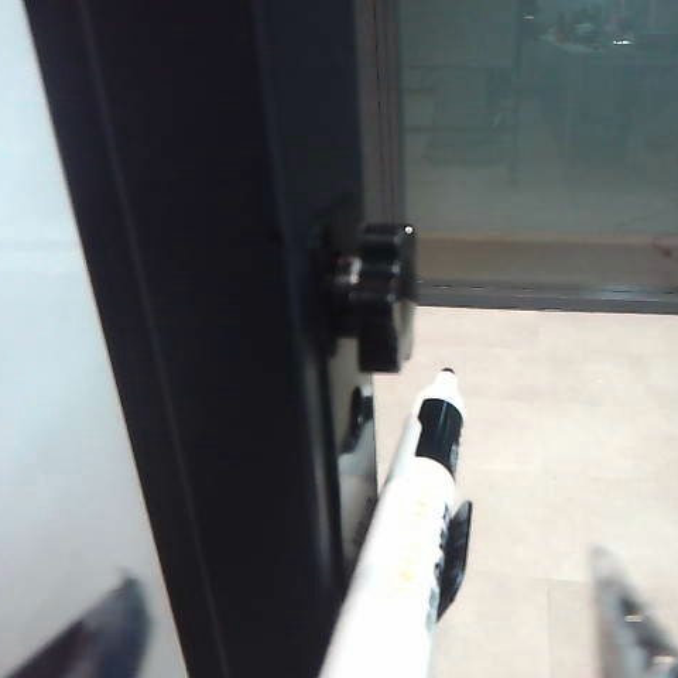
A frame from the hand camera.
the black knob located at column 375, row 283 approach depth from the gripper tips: 1.9 centimeters
